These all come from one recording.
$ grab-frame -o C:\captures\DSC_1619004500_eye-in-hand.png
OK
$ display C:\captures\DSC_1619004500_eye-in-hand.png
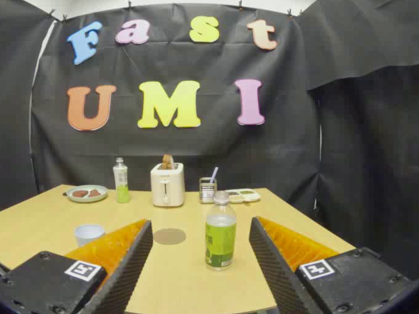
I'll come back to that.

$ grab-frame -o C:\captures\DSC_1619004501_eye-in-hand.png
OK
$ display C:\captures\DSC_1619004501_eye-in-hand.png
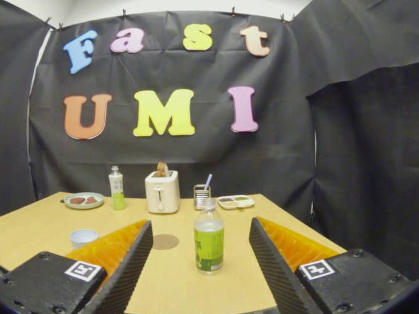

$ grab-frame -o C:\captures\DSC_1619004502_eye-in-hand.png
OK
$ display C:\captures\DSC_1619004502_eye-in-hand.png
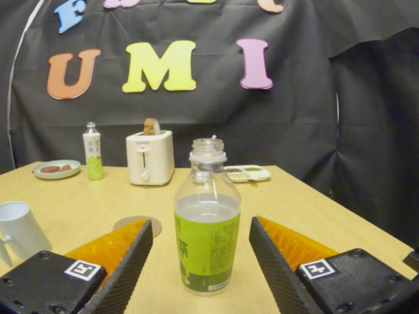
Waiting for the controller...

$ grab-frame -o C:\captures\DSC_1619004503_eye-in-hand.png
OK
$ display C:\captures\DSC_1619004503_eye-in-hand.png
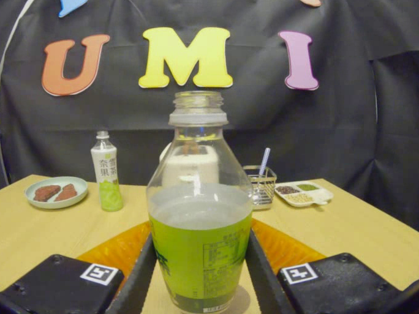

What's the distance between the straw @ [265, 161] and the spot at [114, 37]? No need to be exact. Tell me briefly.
Roughly 0.76 meters in a straight line.
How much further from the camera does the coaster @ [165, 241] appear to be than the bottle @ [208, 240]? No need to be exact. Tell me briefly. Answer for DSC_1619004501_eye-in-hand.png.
0.17 meters.
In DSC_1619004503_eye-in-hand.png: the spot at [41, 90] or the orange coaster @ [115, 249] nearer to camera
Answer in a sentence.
The orange coaster @ [115, 249] is closer.
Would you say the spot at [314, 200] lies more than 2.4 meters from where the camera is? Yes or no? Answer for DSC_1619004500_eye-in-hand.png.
No.
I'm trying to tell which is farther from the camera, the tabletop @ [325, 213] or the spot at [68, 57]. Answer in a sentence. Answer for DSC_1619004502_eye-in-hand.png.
The spot at [68, 57] is further.
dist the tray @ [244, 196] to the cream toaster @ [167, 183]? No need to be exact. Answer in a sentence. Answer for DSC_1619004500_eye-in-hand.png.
It's about 0.33 meters.
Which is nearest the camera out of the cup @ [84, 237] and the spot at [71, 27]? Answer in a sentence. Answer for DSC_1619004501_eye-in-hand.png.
The cup @ [84, 237] is in front.
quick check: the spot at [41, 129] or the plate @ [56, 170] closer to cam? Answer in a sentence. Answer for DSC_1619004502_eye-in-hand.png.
The plate @ [56, 170] is in front.
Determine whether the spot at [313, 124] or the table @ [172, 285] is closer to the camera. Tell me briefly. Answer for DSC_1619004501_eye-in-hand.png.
The table @ [172, 285].
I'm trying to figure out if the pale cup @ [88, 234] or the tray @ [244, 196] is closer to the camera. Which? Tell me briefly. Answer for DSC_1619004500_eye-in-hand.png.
The pale cup, by the look of it.
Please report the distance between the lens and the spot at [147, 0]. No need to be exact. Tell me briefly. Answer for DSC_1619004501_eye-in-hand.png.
Roughly 0.98 meters from the viewpoint.
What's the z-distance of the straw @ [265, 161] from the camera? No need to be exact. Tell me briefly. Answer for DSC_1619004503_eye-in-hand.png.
0.56 meters.
